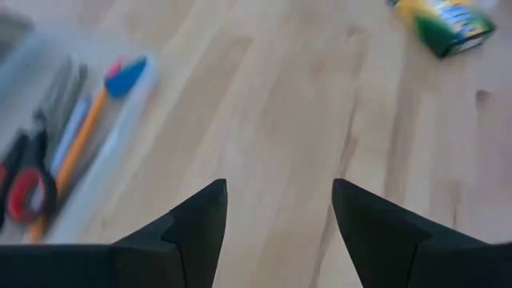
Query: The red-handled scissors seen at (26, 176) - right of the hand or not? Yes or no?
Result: No.
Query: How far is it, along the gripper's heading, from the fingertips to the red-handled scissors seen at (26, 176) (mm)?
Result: 95 millimetres.
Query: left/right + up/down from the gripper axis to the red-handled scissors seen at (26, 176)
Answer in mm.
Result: Left 204 millimetres, down 41 millimetres.
